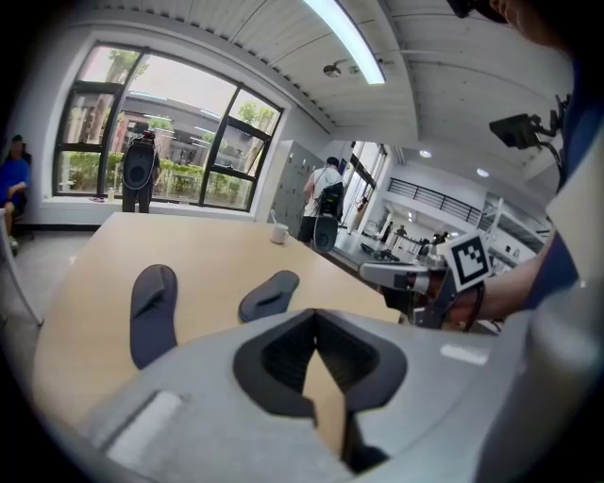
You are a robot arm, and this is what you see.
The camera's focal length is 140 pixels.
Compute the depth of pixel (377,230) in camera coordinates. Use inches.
232.9 inches
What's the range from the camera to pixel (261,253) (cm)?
58.7 centimetres
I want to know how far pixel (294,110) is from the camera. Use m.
2.019 metres
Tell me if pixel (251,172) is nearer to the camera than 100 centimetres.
no
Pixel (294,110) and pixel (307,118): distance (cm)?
31.3 centimetres
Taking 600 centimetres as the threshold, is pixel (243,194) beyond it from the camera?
no
